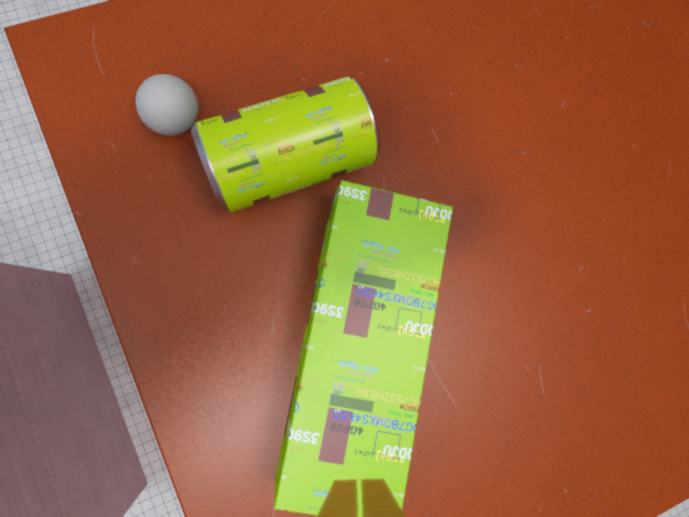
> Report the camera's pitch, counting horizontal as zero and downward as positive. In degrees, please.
approximately 80°
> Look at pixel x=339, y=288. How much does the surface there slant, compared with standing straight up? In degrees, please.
approximately 90°
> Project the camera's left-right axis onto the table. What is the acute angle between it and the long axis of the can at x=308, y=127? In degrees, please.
approximately 21°
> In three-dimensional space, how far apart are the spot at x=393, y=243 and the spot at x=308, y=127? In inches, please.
approximately 4 inches
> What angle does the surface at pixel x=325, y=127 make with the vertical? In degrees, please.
approximately 77°
